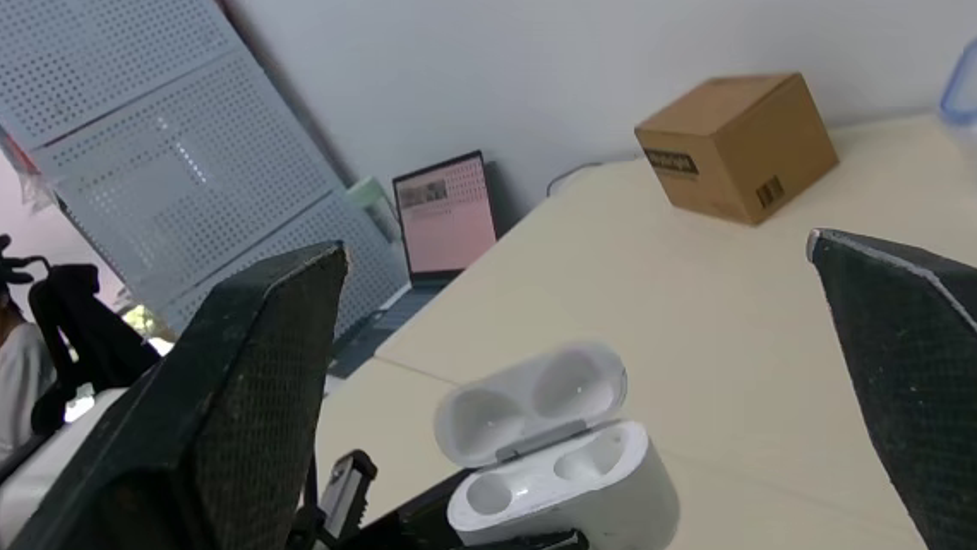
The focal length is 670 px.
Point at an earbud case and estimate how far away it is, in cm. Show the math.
Location: (568, 480)
Edges: (449, 517), (647, 435)
Apparent size = sqrt((647 - 449)^2 + (517 - 435)^2) = 214 px
True size ≈ 5.1 cm
Distance from the camera = focal length * true size / apparent size = 670 * 5.1 / 214 = 16.0 cm
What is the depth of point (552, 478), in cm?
15.0
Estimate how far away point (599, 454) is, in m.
0.152
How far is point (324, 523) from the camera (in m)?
0.199
